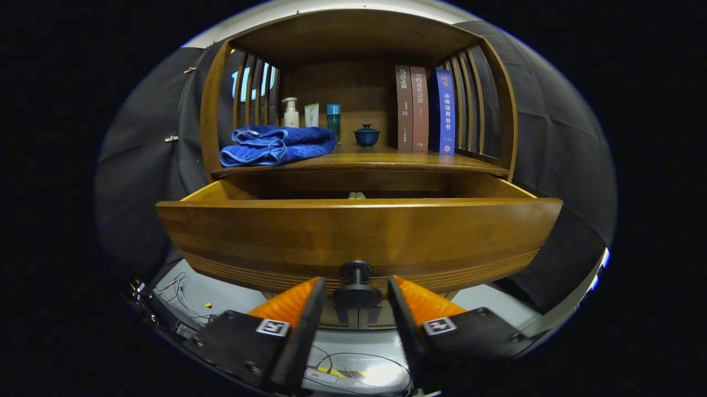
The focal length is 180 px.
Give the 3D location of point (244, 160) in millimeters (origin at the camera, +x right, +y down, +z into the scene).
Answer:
(-186, -86, 248)

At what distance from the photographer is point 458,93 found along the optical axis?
329 millimetres

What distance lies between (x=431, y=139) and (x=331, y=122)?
0.273 m

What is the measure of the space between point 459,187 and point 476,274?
252 millimetres

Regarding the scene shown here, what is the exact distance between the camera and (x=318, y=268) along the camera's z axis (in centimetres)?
16.2

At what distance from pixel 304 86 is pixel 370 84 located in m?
0.221

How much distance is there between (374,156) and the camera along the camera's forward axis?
0.296 meters

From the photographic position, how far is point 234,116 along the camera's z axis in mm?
279

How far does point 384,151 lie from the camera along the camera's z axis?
360 mm

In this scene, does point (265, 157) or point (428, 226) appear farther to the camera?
point (265, 157)

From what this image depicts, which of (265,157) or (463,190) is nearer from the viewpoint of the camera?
(265,157)

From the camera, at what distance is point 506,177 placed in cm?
23.2

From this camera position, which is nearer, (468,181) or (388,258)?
(388,258)

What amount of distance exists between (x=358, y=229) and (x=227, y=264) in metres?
0.174

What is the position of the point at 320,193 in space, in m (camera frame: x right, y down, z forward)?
(-0.082, -0.032, 0.395)

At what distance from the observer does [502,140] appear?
22.4cm

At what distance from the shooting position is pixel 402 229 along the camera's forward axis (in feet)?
0.469

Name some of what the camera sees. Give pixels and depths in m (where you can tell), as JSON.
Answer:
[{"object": "knob", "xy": [357, 286]}, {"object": "pulled-out drawer", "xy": [359, 237], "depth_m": 0.147}]
